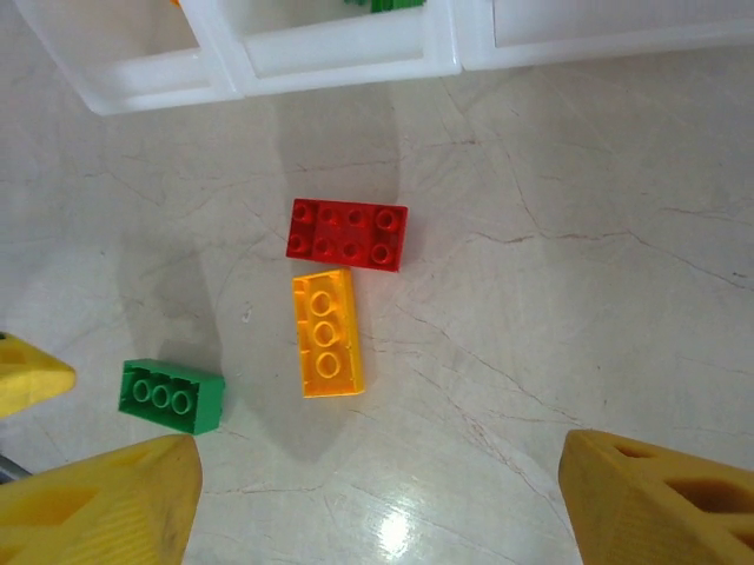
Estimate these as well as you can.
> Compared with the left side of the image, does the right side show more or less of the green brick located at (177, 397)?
Less
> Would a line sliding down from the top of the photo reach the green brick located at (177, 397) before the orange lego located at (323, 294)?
No
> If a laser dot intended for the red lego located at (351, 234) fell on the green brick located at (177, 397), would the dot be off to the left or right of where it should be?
Left
